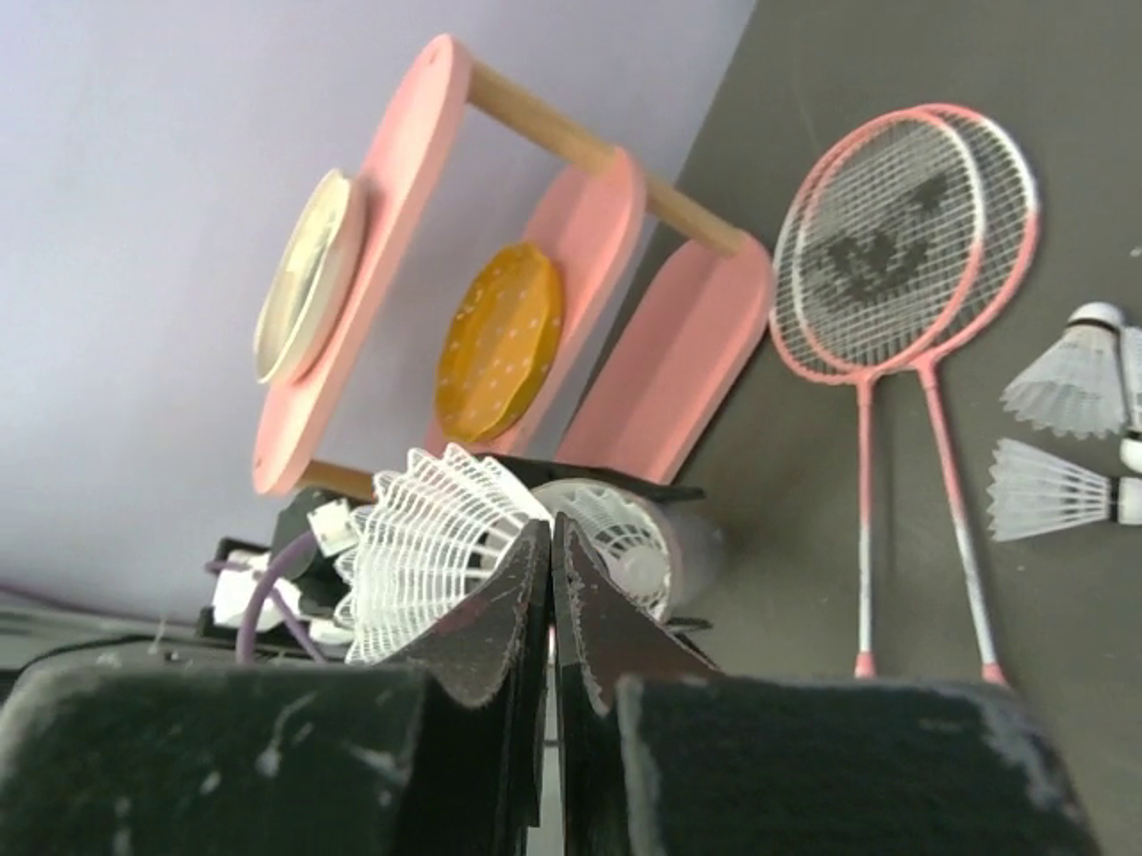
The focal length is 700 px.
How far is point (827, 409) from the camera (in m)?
0.58
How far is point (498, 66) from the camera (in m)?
0.78
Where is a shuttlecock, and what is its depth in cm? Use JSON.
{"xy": [1067, 393], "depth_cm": 40.7}
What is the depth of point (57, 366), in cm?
67.7
